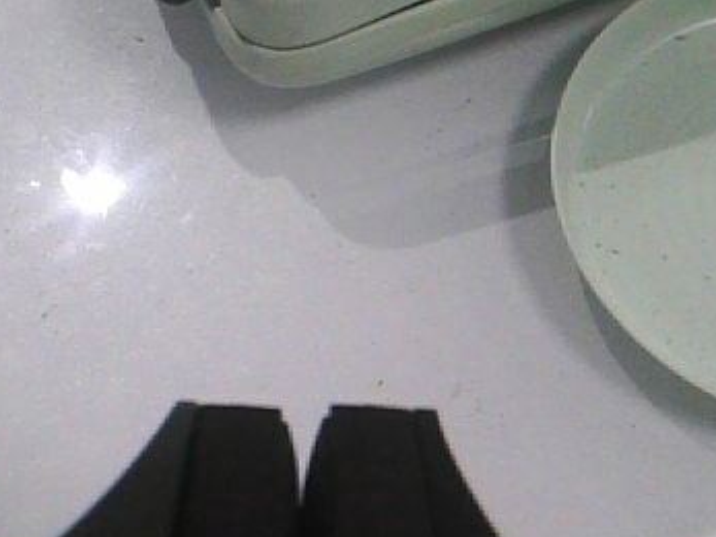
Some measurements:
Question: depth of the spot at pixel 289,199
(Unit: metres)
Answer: Somewhere near 0.390 metres.

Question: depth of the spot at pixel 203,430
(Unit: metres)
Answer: Somewhere near 0.109 metres.

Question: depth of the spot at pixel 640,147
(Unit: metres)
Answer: Somewhere near 0.388 metres.

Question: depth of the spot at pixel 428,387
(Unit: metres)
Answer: Somewhere near 0.360 metres.

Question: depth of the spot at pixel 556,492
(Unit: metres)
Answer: Somewhere near 0.345 metres.

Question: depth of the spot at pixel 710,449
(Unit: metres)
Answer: Somewhere near 0.349 metres.

